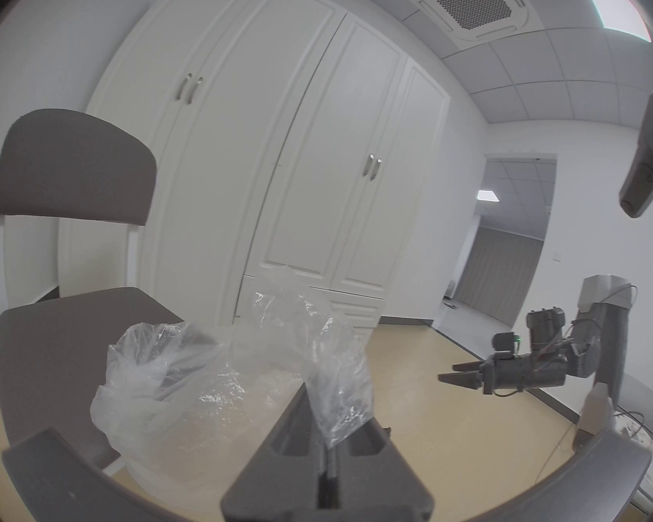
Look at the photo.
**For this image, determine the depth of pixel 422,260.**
About 201.1cm

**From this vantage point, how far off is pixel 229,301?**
About 76.7cm

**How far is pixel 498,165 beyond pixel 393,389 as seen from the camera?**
About 178.3cm

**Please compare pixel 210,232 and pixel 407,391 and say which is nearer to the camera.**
Pixel 210,232

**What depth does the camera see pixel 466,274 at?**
About 531.6cm

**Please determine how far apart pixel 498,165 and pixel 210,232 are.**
About 438.8cm

